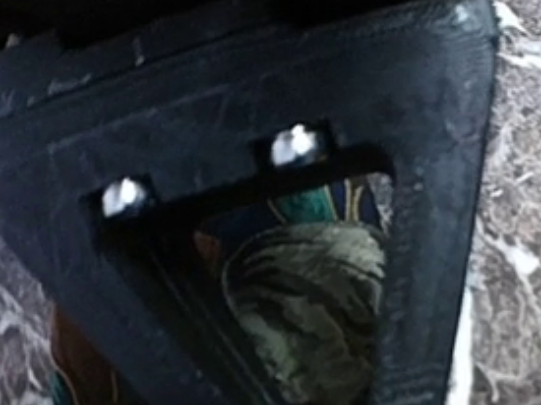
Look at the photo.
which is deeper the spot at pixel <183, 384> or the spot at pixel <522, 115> From the camera's viewpoint, the farther of the spot at pixel <183, 384> and the spot at pixel <522, 115> is the spot at pixel <522, 115>.
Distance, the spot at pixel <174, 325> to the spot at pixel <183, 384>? The spot at pixel <174, 325> and the spot at pixel <183, 384> are 0.007 m apart.
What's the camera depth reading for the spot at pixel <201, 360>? Looking through the camera, the spot at pixel <201, 360> is about 0.082 m away.
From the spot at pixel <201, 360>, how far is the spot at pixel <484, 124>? The direct distance between the spot at pixel <201, 360> and the spot at pixel <484, 124> works out to 0.044 m.
